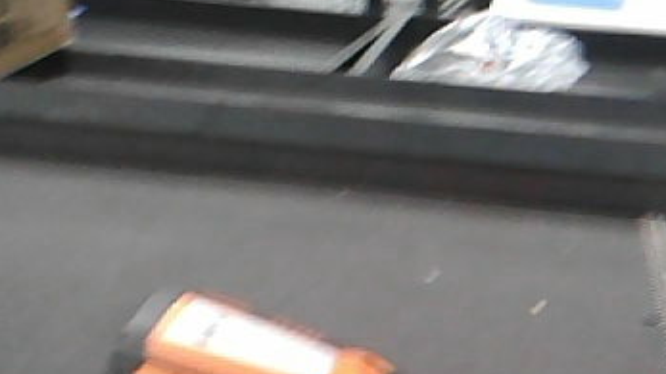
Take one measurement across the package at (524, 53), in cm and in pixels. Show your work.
Real size ≈ 29.9 cm
Opposite edges: (422, 44), (584, 59)
Size in the image = √((584 - 422)² + (59 - 44)²) = 163 px
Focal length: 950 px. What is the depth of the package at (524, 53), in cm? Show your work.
Depth = focal length · real size / size in the image = 950 · 29.9 / 163 = 174.3 cm
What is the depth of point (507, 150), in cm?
94.5
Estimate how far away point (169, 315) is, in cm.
32.9
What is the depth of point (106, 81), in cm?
123.4
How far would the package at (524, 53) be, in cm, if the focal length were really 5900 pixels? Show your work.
Depth = focal length · real size / size in the image = 5900 · 29.9 / 163 = 1082.3 cm
